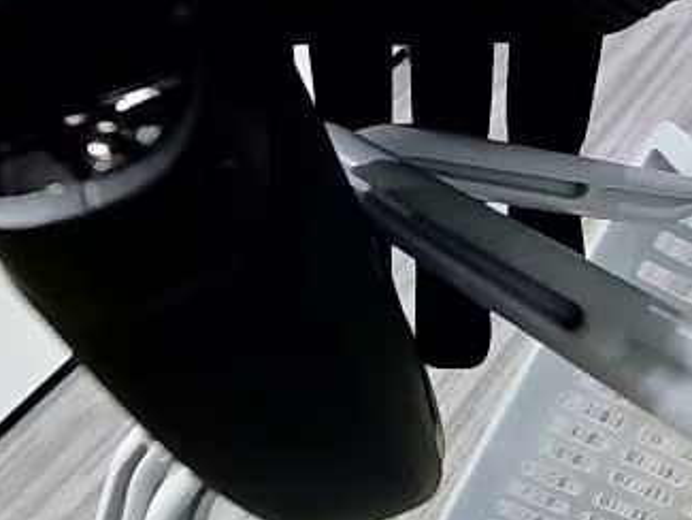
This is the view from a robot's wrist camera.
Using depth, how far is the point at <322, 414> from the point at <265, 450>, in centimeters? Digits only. 0.7
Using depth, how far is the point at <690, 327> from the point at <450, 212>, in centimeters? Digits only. 3.4
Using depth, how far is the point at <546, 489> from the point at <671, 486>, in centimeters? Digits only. 6.4
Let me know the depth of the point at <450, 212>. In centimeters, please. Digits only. 8.4
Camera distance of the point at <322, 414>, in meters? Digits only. 0.065
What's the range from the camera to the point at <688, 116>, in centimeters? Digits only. 126.6
